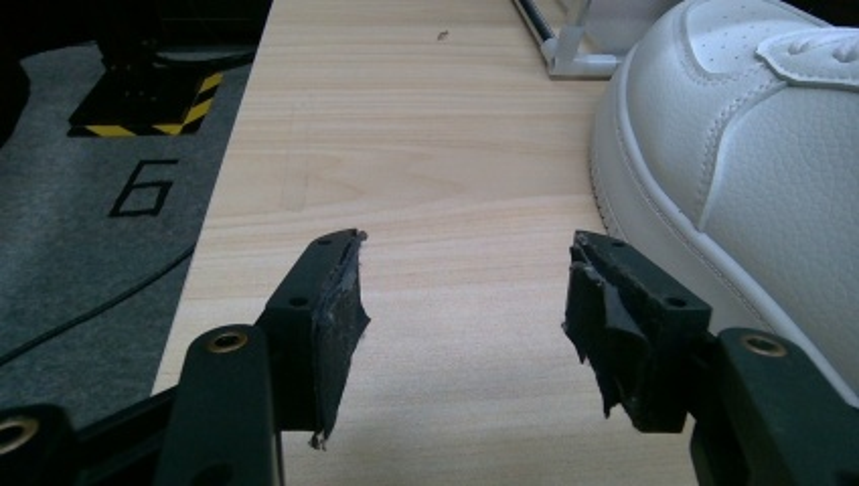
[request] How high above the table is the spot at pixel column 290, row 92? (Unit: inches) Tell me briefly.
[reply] It's 0.0 inches up.
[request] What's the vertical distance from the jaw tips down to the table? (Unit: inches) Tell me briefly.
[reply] I'd estimate 1.3 inches.
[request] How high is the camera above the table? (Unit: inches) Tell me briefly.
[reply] It's 4.9 inches up.
